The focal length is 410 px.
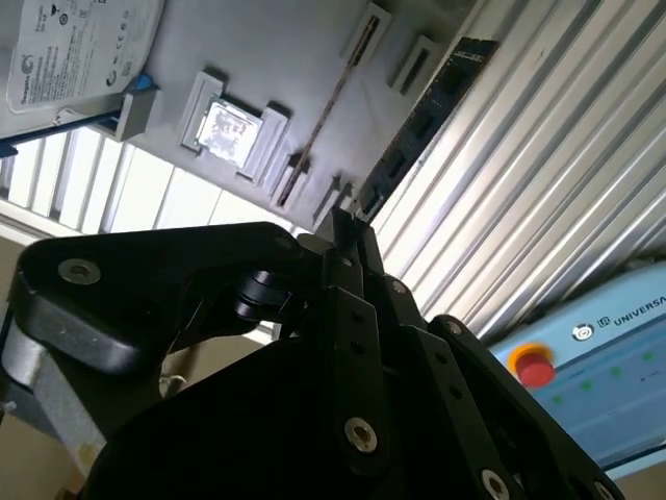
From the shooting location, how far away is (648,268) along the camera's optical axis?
0.317m

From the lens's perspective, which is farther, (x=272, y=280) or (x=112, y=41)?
(x=112, y=41)

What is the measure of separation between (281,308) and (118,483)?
0.198ft

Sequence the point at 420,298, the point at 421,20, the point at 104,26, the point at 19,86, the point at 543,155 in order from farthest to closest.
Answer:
the point at 420,298, the point at 543,155, the point at 421,20, the point at 104,26, the point at 19,86

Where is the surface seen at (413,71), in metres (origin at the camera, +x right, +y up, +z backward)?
(0.051, 0.111, -0.256)

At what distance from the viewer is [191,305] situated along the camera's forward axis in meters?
0.089

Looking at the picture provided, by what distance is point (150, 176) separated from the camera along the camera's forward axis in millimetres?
314

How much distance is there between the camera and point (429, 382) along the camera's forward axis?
8.0 centimetres

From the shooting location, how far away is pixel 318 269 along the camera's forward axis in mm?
113

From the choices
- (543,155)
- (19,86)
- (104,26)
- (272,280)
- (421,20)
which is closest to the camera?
(272,280)

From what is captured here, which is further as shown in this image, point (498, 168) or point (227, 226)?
point (498, 168)

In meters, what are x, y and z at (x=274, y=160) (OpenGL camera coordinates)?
(-0.042, 0.063, -0.295)

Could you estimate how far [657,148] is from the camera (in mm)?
299

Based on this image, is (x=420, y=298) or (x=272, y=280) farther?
(x=420, y=298)

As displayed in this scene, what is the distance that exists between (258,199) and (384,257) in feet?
0.374

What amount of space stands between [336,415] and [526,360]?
32.7 centimetres

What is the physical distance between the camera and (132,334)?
6.7 cm

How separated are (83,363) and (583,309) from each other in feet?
1.173

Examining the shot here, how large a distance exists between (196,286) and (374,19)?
216mm

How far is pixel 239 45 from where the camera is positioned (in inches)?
10.38

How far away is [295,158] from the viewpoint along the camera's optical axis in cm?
29.6

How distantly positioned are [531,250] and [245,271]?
0.305 metres

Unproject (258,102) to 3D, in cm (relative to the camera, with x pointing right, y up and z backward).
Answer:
(-5.0, 10.0, -27.9)
